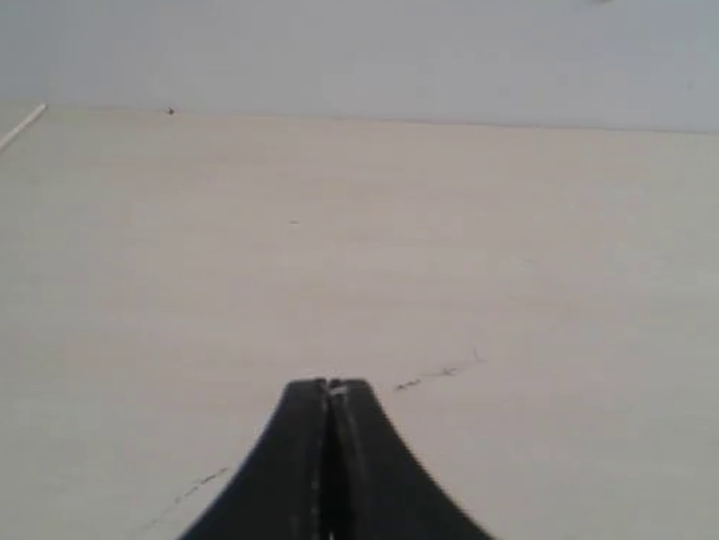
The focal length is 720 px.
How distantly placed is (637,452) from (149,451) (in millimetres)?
237

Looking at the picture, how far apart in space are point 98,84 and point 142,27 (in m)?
0.080

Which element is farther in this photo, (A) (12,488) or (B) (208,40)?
(B) (208,40)

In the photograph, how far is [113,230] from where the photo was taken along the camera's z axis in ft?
1.710

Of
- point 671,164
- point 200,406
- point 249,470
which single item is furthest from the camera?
point 671,164

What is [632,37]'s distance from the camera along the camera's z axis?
0.623 m

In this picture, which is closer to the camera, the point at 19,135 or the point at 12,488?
the point at 12,488

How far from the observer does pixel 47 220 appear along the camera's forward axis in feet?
1.745

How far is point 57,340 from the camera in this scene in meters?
0.421

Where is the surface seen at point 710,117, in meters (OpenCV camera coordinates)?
(0.312, -0.136, 0.660)

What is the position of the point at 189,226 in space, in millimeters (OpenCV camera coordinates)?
(-127, -33, 528)

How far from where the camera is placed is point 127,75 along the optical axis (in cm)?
67.9

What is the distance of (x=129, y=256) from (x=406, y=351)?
0.210m

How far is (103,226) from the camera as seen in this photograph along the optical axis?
527 mm

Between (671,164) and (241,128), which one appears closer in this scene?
(671,164)

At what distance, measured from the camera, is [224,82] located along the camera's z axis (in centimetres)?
67.5

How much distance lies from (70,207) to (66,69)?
207 mm

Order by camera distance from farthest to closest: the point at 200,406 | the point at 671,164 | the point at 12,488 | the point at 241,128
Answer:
the point at 241,128
the point at 671,164
the point at 200,406
the point at 12,488

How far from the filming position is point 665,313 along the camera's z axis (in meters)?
0.449

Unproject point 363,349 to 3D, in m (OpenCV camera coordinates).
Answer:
(0.002, 0.046, 0.419)

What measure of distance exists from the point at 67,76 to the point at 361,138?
296mm

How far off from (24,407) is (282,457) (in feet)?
1.105

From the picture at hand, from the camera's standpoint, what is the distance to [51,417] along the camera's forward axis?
37.3 cm
